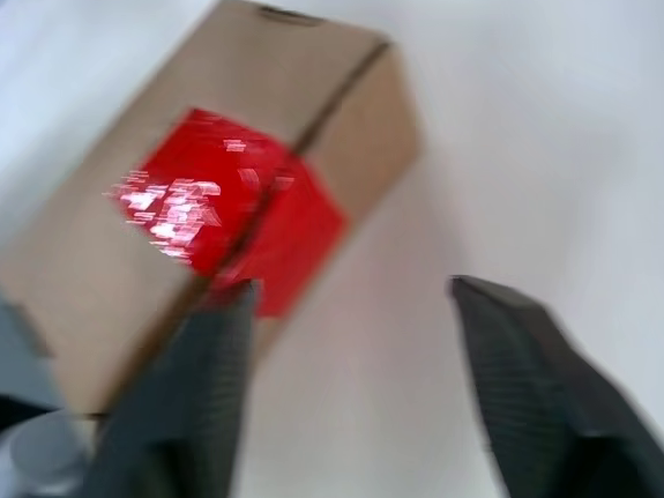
depth order the surface at (343, 259) vs the surface at (275, 41) - farther: surface at (343, 259)
viewer distance to the surface at (336, 108) (mm): 142
distance camera to the surface at (129, 186) (mm): 157
the surface at (343, 259) to the surface at (572, 355) straight line (mm): 128
